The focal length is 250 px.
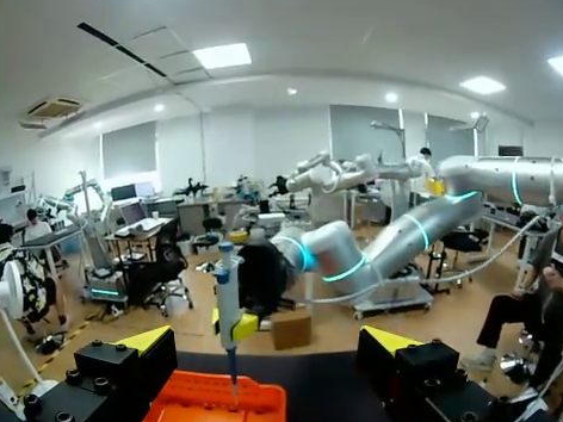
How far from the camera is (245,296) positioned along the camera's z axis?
369 millimetres

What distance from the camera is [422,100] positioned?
3.91 meters

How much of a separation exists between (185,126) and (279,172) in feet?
7.08

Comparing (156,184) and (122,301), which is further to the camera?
(156,184)

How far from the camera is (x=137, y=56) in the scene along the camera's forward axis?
203.0cm

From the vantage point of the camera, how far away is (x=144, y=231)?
207.5 cm

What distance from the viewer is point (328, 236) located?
49.0 cm

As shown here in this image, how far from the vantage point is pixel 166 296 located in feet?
7.19

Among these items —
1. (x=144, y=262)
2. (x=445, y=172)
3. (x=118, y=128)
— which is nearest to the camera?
(x=445, y=172)

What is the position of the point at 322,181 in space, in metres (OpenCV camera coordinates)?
(0.266, -0.190, 1.620)

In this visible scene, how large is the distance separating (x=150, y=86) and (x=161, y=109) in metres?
0.95

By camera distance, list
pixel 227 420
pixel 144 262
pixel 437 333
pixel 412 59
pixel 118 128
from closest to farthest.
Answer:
pixel 227 420 < pixel 437 333 < pixel 144 262 < pixel 412 59 < pixel 118 128

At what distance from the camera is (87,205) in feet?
7.42

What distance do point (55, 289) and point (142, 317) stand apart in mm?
916

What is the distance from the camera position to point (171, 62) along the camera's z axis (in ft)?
8.01

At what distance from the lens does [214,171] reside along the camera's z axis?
4.93 meters

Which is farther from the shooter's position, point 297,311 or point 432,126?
point 432,126

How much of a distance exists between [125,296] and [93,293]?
0.42m

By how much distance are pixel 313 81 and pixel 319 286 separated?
2901 mm

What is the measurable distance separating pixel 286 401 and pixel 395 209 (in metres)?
2.12

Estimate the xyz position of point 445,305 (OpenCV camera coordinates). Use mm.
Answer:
(1587, 847, 1925)

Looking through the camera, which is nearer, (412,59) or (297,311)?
(297,311)

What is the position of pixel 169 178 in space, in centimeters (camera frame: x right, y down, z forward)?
(-231.9, -73.1, 493.5)
